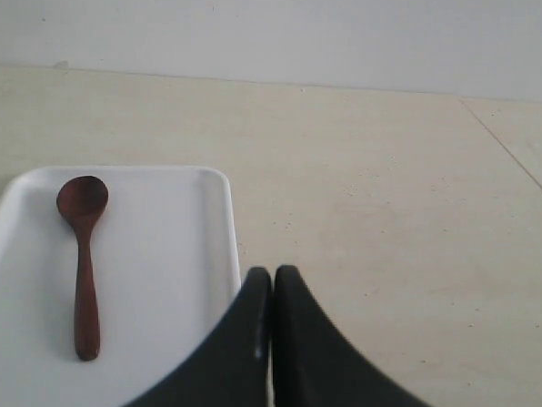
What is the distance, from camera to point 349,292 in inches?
14.21

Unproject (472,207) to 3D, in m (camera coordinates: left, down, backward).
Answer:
(-0.211, 0.004, -0.471)

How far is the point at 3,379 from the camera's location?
27.9 centimetres

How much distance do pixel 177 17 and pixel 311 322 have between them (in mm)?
598

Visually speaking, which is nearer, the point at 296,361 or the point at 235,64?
the point at 296,361

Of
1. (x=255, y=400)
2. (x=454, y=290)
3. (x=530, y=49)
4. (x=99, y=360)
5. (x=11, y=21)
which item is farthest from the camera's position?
(x=530, y=49)

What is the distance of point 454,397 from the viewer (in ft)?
0.99

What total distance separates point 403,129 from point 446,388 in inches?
14.49

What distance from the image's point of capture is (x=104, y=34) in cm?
61.0

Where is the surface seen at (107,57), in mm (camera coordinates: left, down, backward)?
(231, -206, -631)

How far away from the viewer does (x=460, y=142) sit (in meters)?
0.58

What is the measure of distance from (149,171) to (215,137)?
10.7cm

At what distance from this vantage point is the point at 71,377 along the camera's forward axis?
0.28 m

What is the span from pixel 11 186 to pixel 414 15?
54.2 cm

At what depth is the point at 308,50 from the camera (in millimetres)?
643

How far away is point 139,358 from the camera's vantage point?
0.981 feet

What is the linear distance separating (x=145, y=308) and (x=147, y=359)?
41mm

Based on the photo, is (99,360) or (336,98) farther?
(336,98)

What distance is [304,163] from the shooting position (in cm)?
50.4

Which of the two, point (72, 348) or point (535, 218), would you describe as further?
point (535, 218)

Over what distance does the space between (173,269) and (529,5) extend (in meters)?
0.61

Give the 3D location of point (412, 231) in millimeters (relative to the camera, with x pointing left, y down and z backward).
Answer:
(-135, 27, -429)

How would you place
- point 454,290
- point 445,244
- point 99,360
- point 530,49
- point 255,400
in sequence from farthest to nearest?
point 530,49, point 445,244, point 454,290, point 99,360, point 255,400
